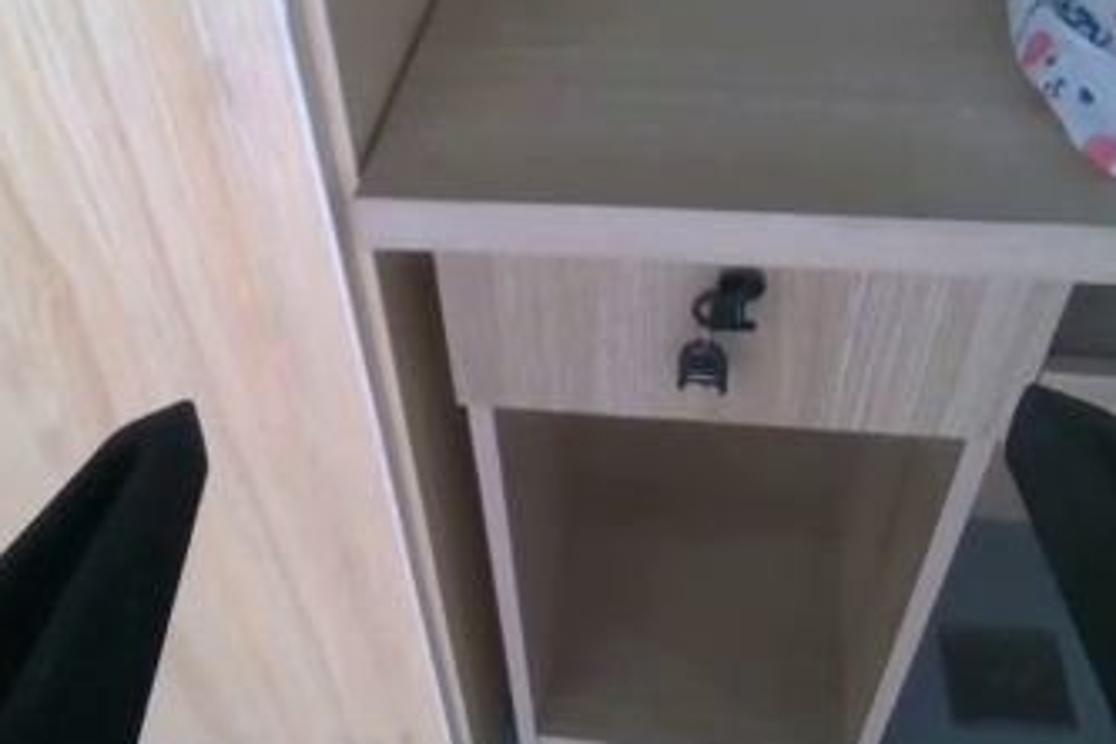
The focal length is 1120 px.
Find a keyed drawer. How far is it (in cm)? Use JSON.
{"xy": [876, 353], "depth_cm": 52.9}
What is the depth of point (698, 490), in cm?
105.2
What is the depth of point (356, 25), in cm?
48.0
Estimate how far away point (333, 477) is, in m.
0.632
